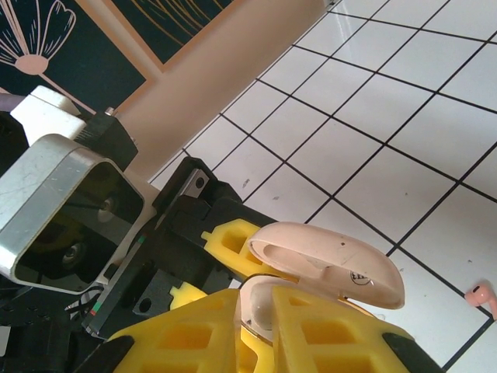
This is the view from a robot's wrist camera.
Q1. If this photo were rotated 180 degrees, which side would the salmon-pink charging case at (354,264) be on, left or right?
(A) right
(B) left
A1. B

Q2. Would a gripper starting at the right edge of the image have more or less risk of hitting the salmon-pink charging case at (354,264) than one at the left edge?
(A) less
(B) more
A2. B

